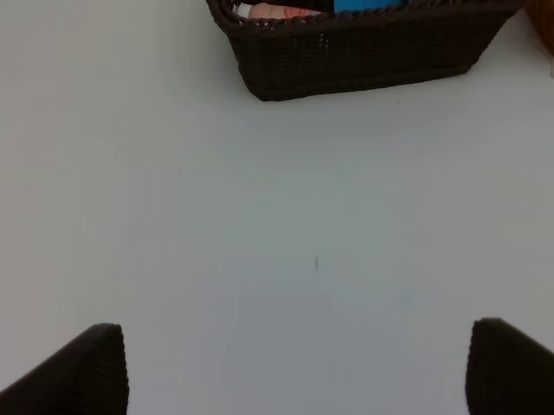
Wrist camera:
380 mm forward along the gripper axis — would that still leave it short of the dark brown basket @ x=363, y=60?
no

How far is the dark brown basket @ x=363, y=60 displaced vertically from the end effector's aim, in the end effector frame (mm)? A rough figure will do.
up: 27

Which way to the dark brown basket @ x=363, y=60 from the tool tip, left or right?
right

